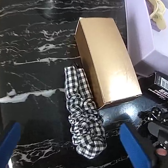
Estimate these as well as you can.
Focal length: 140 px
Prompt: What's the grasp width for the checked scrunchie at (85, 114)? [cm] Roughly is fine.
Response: 3 centimeters

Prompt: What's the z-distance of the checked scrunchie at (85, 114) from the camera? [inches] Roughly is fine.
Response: 5 inches

